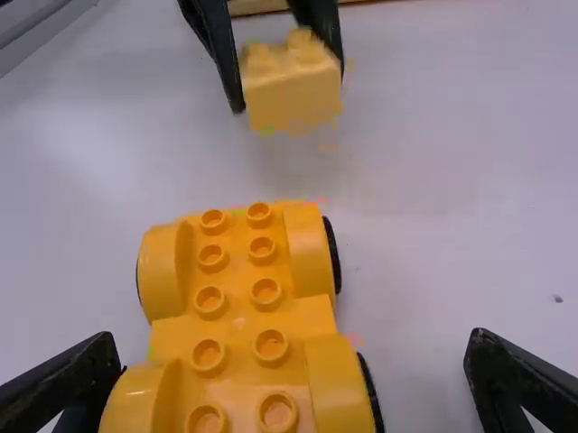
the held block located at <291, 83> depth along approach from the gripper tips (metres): 0.06
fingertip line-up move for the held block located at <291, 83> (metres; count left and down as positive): [0.00, -0.06]
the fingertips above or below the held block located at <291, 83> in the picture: below
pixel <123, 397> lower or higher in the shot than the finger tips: lower
